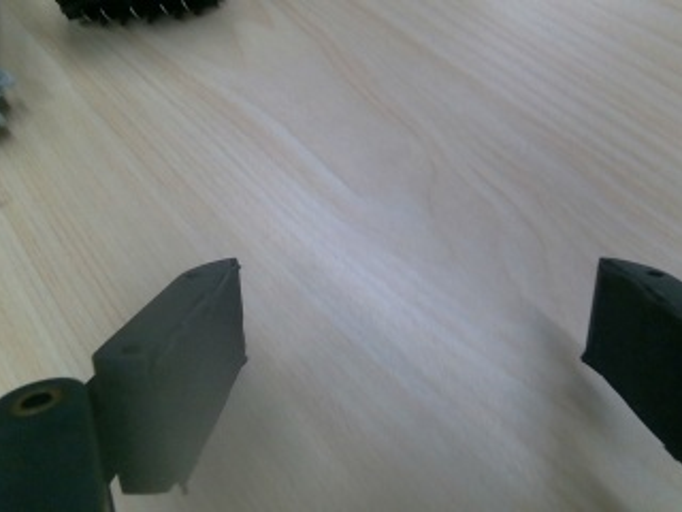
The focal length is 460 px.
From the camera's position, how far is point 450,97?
0.498 ft

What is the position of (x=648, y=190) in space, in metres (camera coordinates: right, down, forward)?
(0.089, -0.019, 0.127)

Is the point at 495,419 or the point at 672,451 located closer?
the point at 672,451

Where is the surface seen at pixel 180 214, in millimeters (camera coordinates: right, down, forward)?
(-48, -12, 142)

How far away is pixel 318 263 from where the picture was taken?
0.129 metres

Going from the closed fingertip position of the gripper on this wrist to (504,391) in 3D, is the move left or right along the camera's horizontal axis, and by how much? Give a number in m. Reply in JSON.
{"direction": "right", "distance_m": 0.022}

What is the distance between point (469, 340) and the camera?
11.4 cm

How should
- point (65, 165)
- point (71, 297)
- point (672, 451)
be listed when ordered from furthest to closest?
point (65, 165), point (71, 297), point (672, 451)

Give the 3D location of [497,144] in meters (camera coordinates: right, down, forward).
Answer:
(0.049, -0.035, 0.141)

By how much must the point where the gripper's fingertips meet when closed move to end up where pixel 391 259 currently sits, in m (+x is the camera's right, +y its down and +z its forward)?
(-0.003, -0.006, 0.015)

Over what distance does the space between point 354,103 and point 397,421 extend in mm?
102

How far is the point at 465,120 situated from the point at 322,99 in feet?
0.159

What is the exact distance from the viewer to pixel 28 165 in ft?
0.517

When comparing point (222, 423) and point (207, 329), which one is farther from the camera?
point (222, 423)

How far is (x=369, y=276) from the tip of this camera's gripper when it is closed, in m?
0.016

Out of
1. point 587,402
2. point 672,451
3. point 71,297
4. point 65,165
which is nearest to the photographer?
point 672,451

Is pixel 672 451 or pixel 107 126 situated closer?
pixel 672 451

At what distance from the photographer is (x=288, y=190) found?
141 mm

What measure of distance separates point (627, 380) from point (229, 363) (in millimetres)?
72

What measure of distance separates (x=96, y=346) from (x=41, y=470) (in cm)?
8.1

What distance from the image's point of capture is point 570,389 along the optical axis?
10.6 cm

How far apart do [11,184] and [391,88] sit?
0.126 metres

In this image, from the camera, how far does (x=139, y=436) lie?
0.064 meters

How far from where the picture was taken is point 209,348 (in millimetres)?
79

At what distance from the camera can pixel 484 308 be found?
0.117 metres

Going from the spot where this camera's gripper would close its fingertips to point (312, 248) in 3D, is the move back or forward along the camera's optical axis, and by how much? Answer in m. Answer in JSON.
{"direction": "forward", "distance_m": 0.020}
